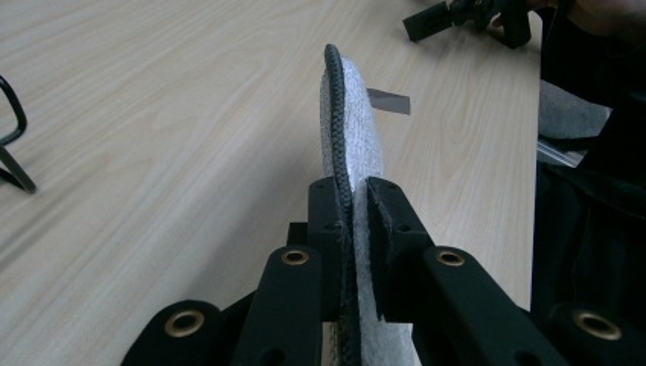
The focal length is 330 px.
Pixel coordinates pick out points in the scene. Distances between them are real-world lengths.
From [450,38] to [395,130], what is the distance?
0.17 m

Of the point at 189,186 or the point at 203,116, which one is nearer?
the point at 189,186

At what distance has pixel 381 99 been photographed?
269 millimetres

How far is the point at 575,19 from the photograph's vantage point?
34.8 centimetres

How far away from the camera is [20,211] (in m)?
0.16

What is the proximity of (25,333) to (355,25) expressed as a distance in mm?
326

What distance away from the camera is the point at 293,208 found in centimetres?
19.7

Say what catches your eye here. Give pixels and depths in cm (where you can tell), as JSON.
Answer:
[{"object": "desk", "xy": [151, 115], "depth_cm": 20.9}, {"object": "slipper", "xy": [354, 115]}]

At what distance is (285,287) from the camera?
0.204 ft

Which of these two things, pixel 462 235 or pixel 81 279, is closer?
pixel 81 279

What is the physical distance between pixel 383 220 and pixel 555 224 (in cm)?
31.1

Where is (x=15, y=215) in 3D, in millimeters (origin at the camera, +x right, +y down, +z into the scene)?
(-149, 16, 159)

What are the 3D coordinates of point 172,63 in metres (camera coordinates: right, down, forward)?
(-0.109, -0.087, 0.238)

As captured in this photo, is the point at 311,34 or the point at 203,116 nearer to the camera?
the point at 203,116

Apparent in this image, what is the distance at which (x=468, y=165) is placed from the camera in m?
0.25

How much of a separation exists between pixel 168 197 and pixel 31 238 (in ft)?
0.20

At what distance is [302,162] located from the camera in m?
0.22

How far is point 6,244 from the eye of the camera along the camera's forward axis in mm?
151
